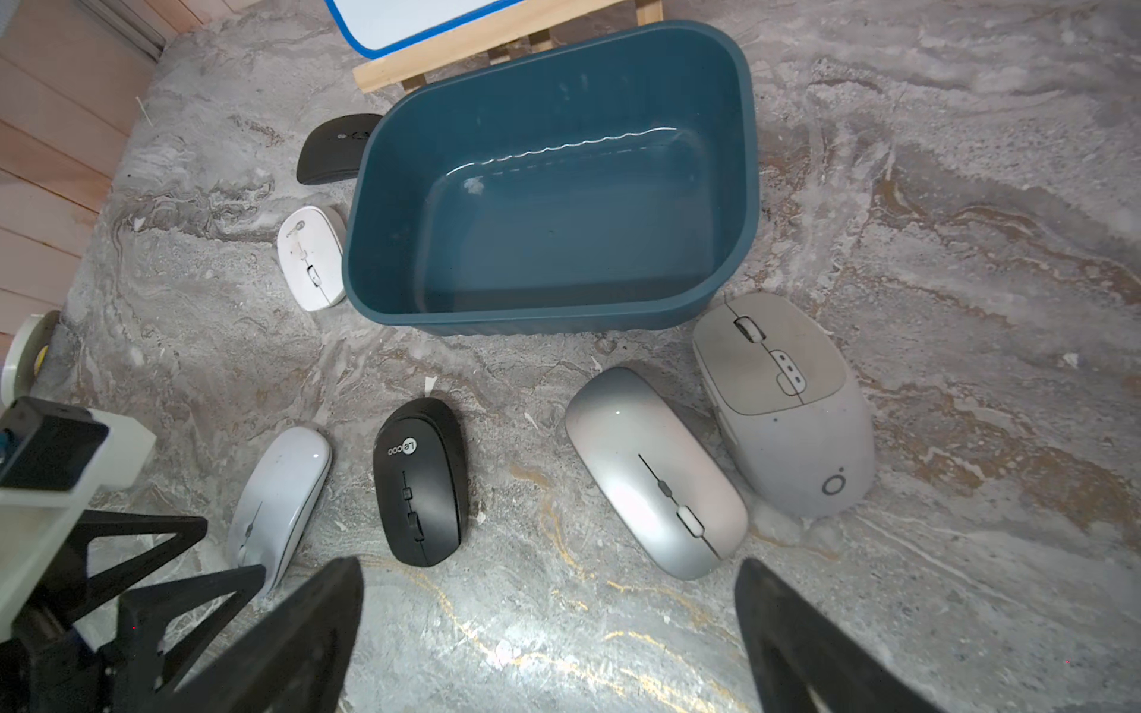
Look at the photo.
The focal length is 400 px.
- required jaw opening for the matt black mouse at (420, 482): 5.9 cm
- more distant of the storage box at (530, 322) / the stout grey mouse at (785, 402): The storage box
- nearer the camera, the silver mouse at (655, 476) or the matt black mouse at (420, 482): The silver mouse
